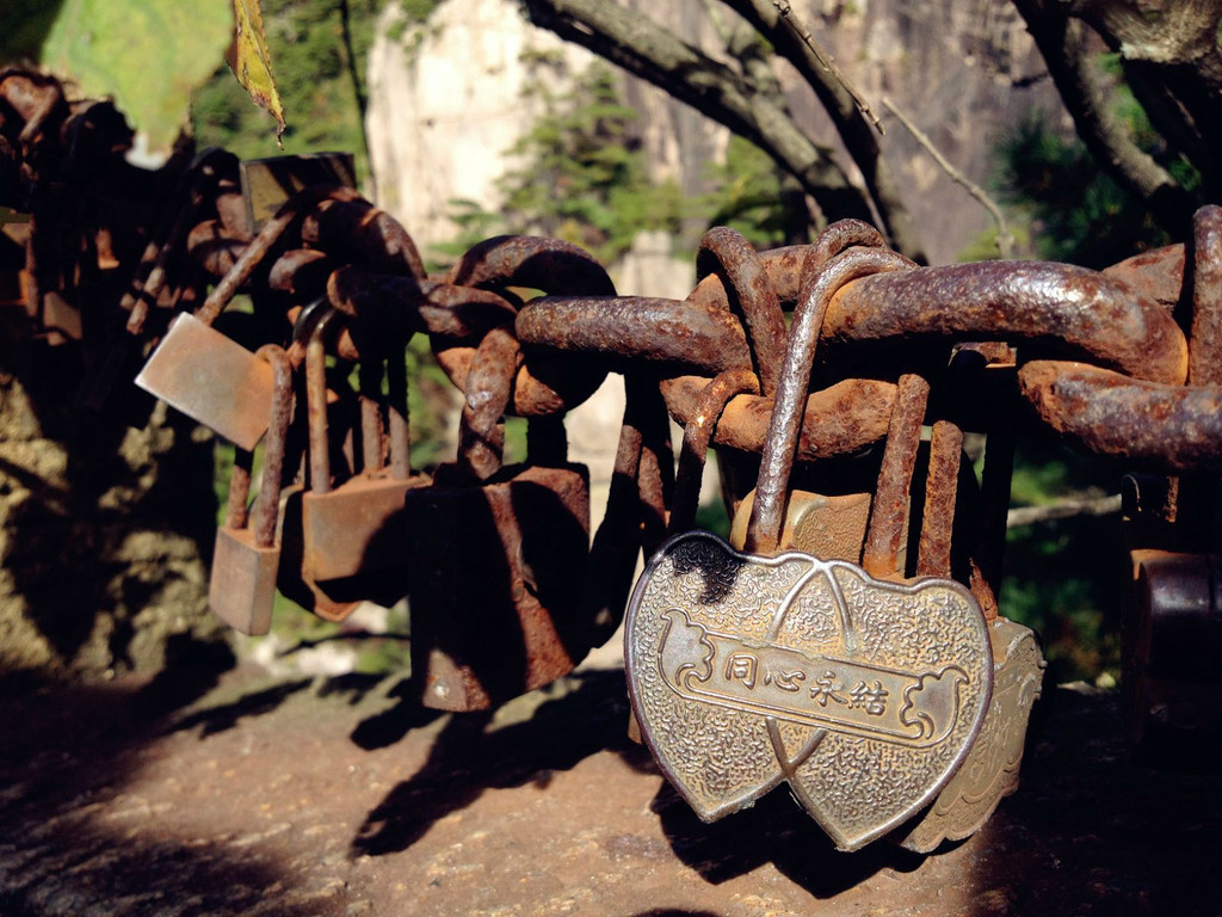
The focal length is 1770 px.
Which of the rectangular rusty lock @ (254,524) and the heart-shaped padlock @ (802,651) is the camera farther from?

The rectangular rusty lock.

Not the length, the width: how wide is the heart-shaped padlock @ (802,651)? Round it.

6cm.

Which one is physically bigger: the padlock shackle @ (800,382), or the heart-shaped padlock @ (802,651)?

The heart-shaped padlock.

Longest side of the padlock body @ (497,584) — how long? Round it.

5cm.

How long do you think the rectangular rusty lock @ (254,524) is? Round it.

6cm.

I'd like the distance from the camera to the padlock body @ (497,584). Round it.

36cm.

